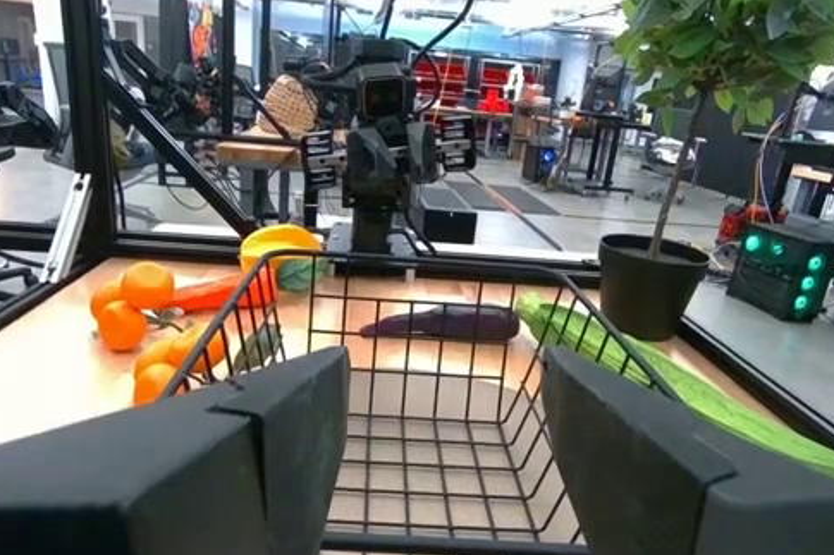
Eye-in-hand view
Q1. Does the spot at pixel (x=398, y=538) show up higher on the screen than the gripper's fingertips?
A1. No.

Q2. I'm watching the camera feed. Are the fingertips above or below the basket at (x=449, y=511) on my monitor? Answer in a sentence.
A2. In the picture, the fingertips are above the basket at (x=449, y=511).

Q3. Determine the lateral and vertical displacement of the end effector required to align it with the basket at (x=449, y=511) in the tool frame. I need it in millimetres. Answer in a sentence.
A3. Move 21 millimetres right and 200 millimetres down.

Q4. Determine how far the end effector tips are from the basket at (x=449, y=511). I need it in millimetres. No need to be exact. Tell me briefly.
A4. My estimate: 268 millimetres.

